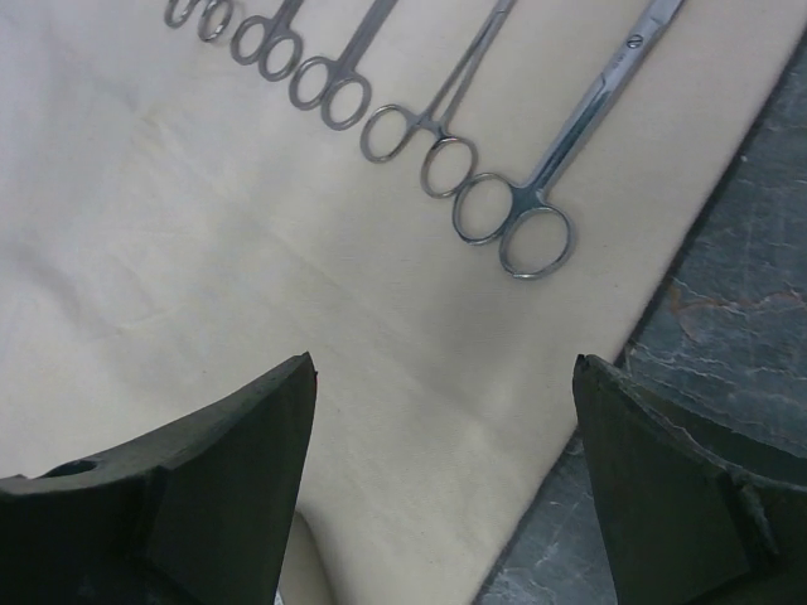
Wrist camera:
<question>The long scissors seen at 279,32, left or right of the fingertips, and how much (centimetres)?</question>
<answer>Roughly 9 cm left.</answer>
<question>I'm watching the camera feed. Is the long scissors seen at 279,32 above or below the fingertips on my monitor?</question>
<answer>In the photo, the long scissors seen at 279,32 is above the fingertips.</answer>
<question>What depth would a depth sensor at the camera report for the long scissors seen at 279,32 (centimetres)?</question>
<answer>The long scissors seen at 279,32 sits about 29 cm away.</answer>
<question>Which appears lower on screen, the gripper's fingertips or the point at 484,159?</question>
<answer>In the photo, the gripper's fingertips appear lower than the point at 484,159.</answer>
